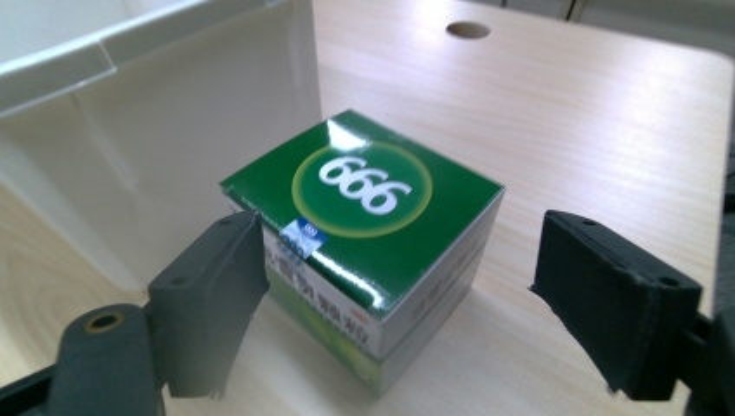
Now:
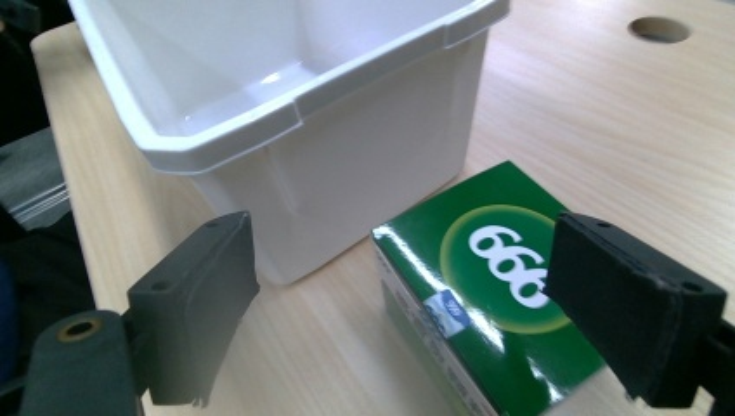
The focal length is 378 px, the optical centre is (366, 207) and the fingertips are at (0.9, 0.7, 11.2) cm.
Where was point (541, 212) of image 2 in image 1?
[386, 141]
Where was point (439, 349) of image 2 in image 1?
[305, 278]
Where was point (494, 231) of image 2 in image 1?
[343, 161]
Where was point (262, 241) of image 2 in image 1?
[97, 229]
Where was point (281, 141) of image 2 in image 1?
[93, 91]
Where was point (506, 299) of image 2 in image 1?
[358, 212]
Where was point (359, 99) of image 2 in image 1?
[185, 53]
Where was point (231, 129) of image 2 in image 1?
[16, 67]
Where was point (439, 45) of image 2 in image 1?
[262, 3]
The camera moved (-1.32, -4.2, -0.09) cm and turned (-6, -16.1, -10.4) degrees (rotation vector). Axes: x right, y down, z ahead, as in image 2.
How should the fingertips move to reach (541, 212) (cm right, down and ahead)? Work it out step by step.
Same point in image 1: (386, 141)
Lens distortion: small
With the camera's turn undone = (386, 141) rotated by (6, 16.1, 10.4) degrees = (515, 109)
Disparity in y = 109 − 212 = -103 px
Pixels from centre = 109 − 207 = -98 px
Depth = (focal length × move down − pixels from centre × move ahead) ÷ disparity = (378 × (-4.2) − (-98) × (-0.09)) ÷ (-103) = (-1587.6 − 8.82) ÷ (-103) = -1596.42 ÷ (-103) = 15.5 cm
Right of the camera = (x − centre x) × depth ÷ focal length = (541 − 366) × 15.5 ÷ 378 = 7.2 cm
Down from the camera = (y − centre y) × depth ÷ focal length = (212 − 207) × 15.5 ÷ 378 = 0.2 cm
Offset = (right, down, depth) − fingertips = (7.2, 0.2, 15.5) − (0.9, 0.7, 11.2) = (6.3, -0.5, 4.3) cm
Between the fingers? no
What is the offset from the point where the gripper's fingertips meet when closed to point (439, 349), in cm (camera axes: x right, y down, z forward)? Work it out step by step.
Same point in image 1: (305, 278)
Lens distortion: small
With the camera's turn undone = (305, 278) rotated by (6, 16.1, 10.4) degrees = (404, 235)
Disparity in y = 235 − 349 = -114 px
Pixels from centre = 235 − 207 = 28 px
Depth = (focal length × move down − pixels from centre × move ahead) ÷ disparity = (378 × (-4.2) − 28 × (-0.09)) ÷ (-114) = (-1587.6 − (-2.52)) ÷ (-114) = -1585.08 ÷ (-114) = 13.9 cm
Right of the camera = (x − centre x) × depth ÷ focal length = (439 − 366) × 13.9 ÷ 378 = 2.7 cm
Down from the camera = (y − centre y) × depth ÷ focal length = (349 − 207) × 13.9 ÷ 378 = 5.2 cm
Offset = (right, down, depth) − fingertips = (2.7, 5.2, 13.9) − (0.9, 0.7, 11.2) = (1.8, 4.5, 2.7) cm
Between the fingers? no
